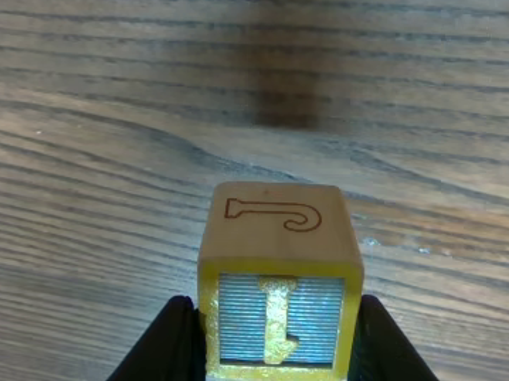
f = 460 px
The ball-marked cube at pixel [280, 254] — how wide is it in reality?
Options: 30 millimetres | 62 millimetres
30 millimetres
Guess how far the ball-marked cube at pixel [280, 254] is from the lens.
Options: 193 millimetres | 83 millimetres | 127 millimetres
83 millimetres
